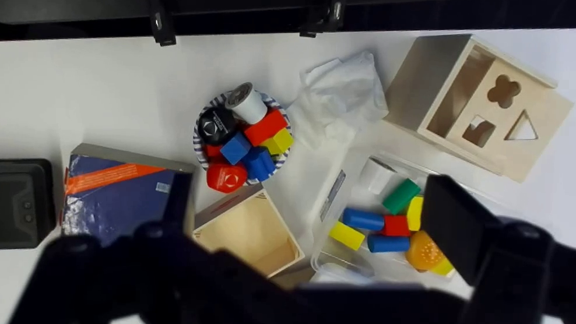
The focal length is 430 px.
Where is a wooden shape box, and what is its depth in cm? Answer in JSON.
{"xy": [481, 105], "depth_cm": 56.8}
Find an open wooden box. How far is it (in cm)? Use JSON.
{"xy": [253, 228], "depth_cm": 72.1}
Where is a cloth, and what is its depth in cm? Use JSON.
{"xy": [343, 91], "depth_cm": 62.9}
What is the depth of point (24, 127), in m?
0.660
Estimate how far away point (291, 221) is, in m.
0.727
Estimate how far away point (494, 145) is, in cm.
57.7
